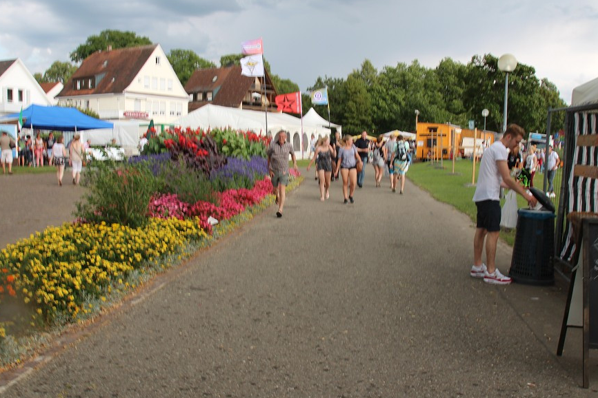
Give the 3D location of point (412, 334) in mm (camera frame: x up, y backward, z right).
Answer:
(-1152, -4955, 967)

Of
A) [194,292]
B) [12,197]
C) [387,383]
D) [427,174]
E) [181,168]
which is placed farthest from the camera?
[427,174]

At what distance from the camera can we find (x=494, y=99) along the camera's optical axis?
172 feet

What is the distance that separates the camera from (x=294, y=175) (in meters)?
21.9

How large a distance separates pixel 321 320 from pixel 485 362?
1517 millimetres

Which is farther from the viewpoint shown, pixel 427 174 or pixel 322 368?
pixel 427 174

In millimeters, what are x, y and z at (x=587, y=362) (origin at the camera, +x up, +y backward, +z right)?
(-1111, -3984, 1956)

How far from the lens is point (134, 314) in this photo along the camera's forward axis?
17.8 feet

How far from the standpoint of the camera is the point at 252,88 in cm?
7102

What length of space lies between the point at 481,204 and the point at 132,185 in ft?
15.8

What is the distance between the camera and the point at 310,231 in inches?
407

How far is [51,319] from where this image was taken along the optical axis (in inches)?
198

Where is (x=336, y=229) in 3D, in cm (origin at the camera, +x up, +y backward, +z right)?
(-56, -1055, 69)

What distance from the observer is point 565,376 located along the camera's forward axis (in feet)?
13.6

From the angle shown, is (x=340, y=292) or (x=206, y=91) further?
(x=206, y=91)

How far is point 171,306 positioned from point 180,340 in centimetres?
99

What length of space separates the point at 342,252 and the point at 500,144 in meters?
2.78

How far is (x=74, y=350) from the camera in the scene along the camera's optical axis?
447cm

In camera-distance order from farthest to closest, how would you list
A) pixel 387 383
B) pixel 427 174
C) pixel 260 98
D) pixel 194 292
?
1. pixel 260 98
2. pixel 427 174
3. pixel 194 292
4. pixel 387 383

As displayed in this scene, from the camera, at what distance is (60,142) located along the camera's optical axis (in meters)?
20.4

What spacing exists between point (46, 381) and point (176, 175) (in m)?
7.15

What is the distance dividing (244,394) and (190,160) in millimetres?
9924

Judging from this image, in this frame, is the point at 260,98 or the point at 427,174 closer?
the point at 427,174
